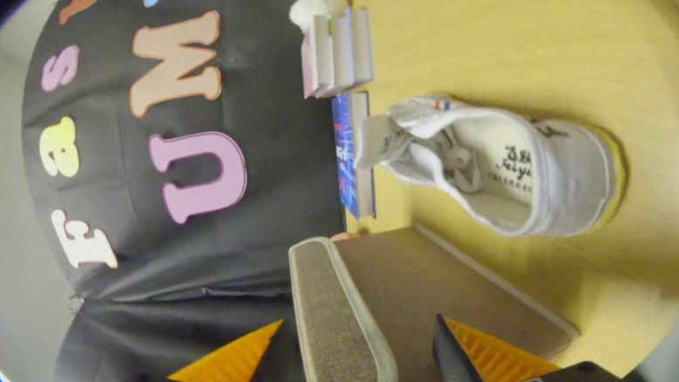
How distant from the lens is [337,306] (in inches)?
7.83

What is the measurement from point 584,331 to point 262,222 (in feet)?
2.956

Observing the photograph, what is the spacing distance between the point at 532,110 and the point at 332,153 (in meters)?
0.750

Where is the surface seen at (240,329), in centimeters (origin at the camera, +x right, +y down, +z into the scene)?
(-33.3, 50.4, 78.7)

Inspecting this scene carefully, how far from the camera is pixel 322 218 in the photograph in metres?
0.953

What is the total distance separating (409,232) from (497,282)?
0.159 m

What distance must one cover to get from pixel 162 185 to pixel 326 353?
88.5 cm

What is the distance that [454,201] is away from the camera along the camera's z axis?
0.965 ft

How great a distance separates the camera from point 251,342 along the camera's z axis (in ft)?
0.369

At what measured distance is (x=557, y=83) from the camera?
0.425 feet

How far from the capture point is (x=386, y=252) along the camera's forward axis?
1.000 feet

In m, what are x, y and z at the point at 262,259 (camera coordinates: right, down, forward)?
(-0.272, 0.268, 0.955)

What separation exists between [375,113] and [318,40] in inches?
7.10

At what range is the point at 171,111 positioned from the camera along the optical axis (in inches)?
29.30

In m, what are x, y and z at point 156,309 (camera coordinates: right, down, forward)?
(-0.692, 0.477, 0.814)

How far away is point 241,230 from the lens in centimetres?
91.1

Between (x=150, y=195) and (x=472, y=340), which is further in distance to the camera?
(x=150, y=195)

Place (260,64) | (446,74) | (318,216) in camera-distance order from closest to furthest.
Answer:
1. (446,74)
2. (260,64)
3. (318,216)

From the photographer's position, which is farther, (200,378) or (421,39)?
(421,39)

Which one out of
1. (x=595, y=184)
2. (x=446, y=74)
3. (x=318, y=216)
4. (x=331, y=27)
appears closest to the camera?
(x=595, y=184)

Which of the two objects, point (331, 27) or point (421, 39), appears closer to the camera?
point (421, 39)

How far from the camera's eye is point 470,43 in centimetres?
20.3

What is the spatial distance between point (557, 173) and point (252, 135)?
831 mm
